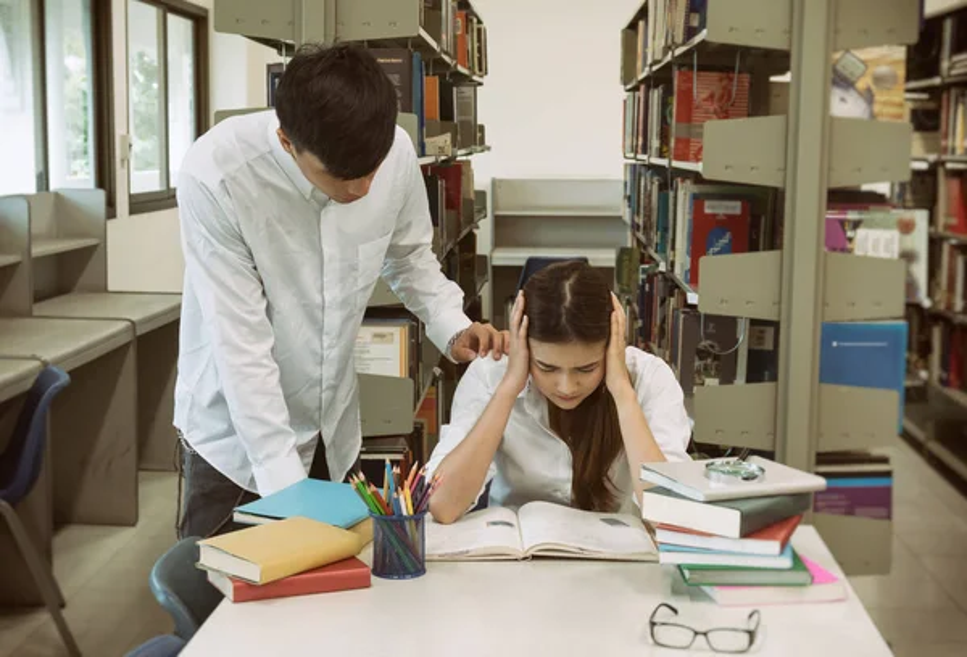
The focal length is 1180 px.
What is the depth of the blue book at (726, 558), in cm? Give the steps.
Edges: (659, 556), (794, 556)
True span: about 18.1 cm
Apparent span = 794 - 659 = 135 px
Distance from the camera = focal length * true span / apparent span = 1180 * 18.1 / 135 = 158.2 cm
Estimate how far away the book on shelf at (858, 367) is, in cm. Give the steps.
Edges: (896, 320), (897, 432)
True span: about 31.4 cm
Apparent span = sqrt((897 - 896)^2 + (432 - 320)^2) = 112 px
Distance from the camera = focal length * true span / apparent span = 1180 * 31.4 / 112 = 330.8 cm
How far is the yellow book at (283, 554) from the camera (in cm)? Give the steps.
Edges: (204, 568), (355, 531)
True span: about 21.0 cm
Apparent span = sqrt((355 - 204)^2 + (568 - 531)^2) = 155 px
Distance from the camera = focal length * true span / apparent span = 1180 * 21.0 / 155 = 159.9 cm
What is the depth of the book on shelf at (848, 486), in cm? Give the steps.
Edges: (814, 495), (893, 495)
True span: about 22.9 cm
Apparent span = 893 - 814 = 79 px
Distance from the camera = focal length * true span / apparent span = 1180 * 22.9 / 79 = 342.1 cm
